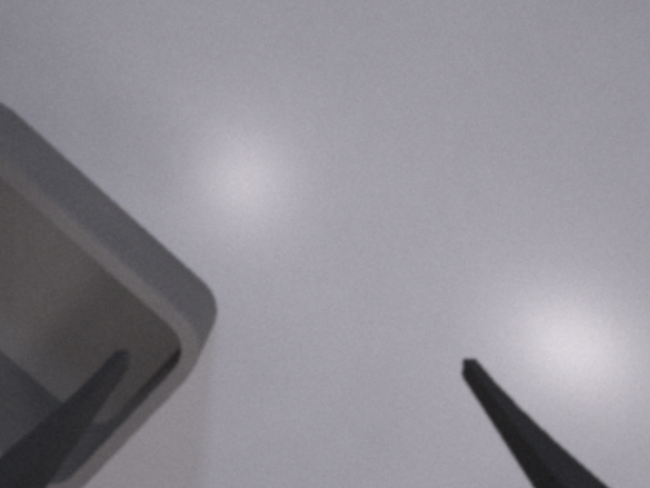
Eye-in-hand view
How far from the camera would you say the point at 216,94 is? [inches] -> 8.2
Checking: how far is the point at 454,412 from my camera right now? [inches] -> 9.3
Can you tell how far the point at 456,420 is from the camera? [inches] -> 9.3
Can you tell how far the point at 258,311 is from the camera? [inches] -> 8.8
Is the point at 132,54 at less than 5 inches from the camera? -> no
